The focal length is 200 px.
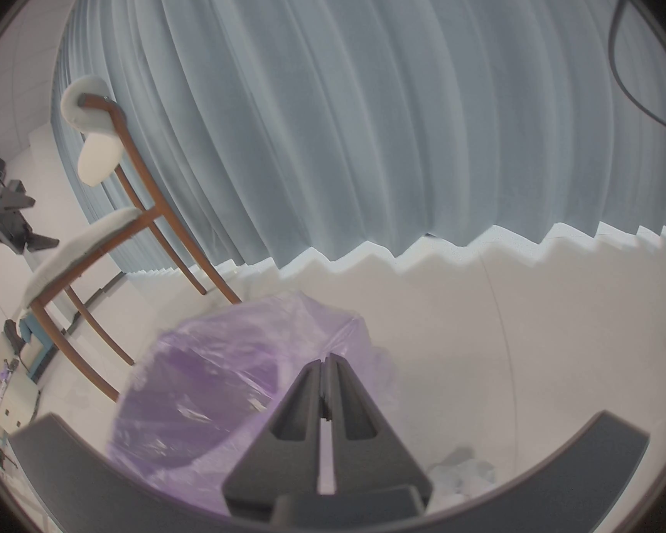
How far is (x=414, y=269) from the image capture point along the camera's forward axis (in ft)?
1.608

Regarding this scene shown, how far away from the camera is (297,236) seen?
0.655m

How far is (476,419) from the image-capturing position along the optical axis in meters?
0.215

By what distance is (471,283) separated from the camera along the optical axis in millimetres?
408

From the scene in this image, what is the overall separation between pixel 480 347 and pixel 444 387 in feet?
0.328

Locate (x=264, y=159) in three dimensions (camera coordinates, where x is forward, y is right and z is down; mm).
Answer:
(515, -198, -310)

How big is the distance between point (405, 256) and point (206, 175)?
2.209ft

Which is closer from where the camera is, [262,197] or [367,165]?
[367,165]

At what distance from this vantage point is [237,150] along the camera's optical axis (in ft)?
1.534

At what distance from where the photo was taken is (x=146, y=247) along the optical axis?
1.064m

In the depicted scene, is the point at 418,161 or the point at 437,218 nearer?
the point at 418,161

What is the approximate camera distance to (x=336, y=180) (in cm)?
48.2

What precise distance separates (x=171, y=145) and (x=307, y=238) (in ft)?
1.891

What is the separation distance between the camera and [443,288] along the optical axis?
1.395 ft

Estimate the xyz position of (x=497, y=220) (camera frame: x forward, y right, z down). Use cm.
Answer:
(44.4, 44.9, -12.2)

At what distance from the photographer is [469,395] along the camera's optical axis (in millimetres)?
246

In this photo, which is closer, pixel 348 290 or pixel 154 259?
pixel 348 290

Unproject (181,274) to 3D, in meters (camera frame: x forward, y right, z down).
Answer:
(1.003, -0.892, 0.053)

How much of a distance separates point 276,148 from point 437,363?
2.132 feet

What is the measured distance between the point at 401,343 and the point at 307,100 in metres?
0.559

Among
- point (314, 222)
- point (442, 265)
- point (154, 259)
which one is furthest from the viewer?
point (154, 259)

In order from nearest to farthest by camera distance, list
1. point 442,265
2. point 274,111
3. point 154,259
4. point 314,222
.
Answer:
point 274,111 → point 442,265 → point 314,222 → point 154,259

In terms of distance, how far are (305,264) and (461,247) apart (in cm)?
48.9
